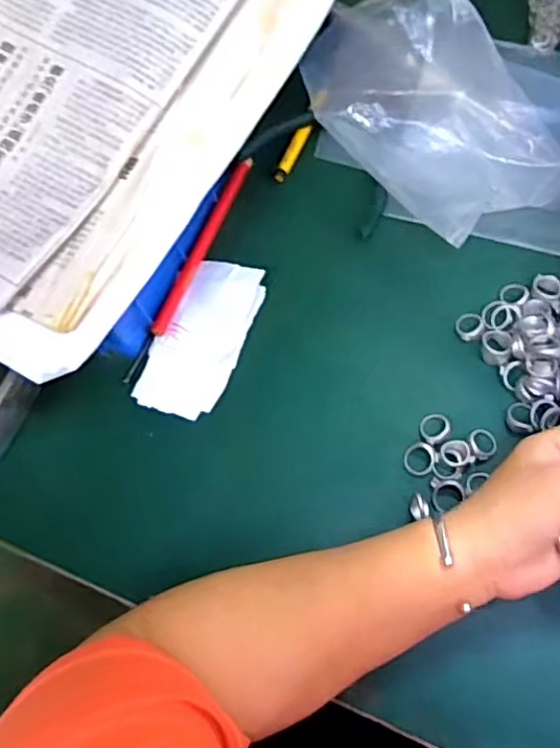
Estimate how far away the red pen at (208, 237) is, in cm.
45.6
